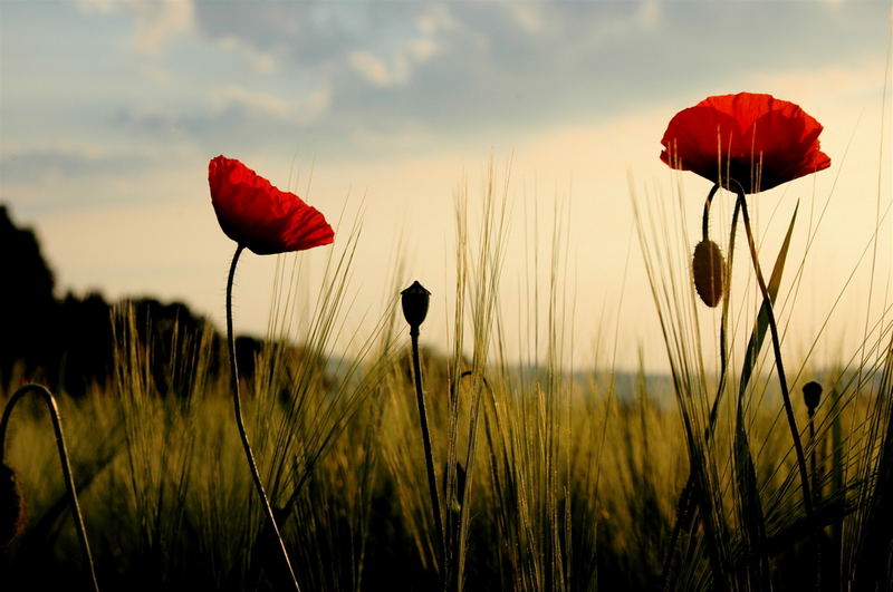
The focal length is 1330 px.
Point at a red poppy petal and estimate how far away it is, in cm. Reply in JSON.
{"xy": [746, 139], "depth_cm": 50.2}
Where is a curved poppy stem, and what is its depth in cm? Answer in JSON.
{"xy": [778, 359], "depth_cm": 46.6}
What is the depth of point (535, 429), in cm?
50.6
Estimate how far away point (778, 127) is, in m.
0.50
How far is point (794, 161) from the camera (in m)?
0.50
